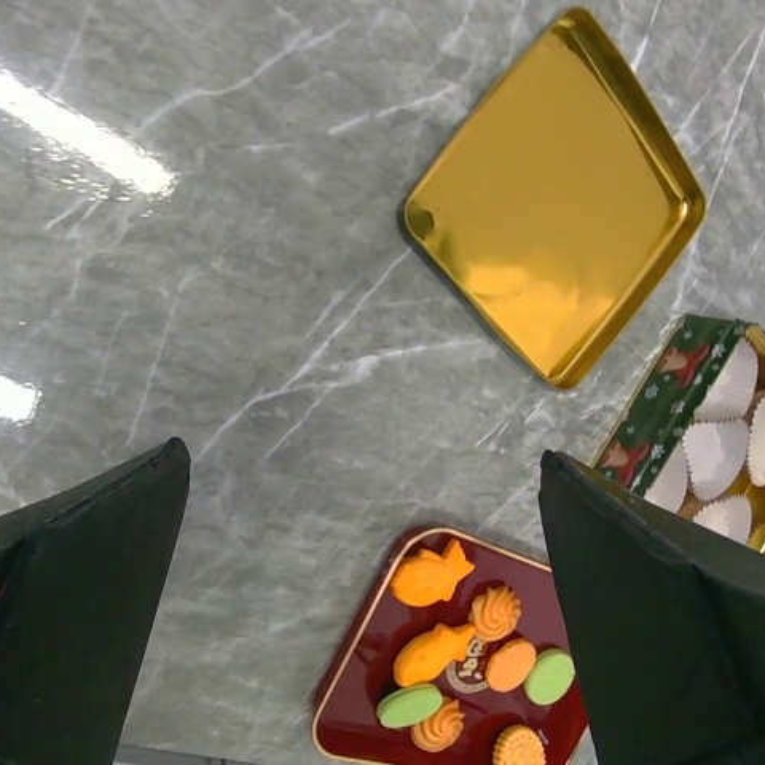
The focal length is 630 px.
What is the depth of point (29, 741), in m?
0.085
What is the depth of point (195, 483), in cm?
34.5
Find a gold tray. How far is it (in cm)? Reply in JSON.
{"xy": [560, 203], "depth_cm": 39.9}
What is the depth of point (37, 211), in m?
0.287
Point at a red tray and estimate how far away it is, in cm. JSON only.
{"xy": [348, 733], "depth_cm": 41.9}
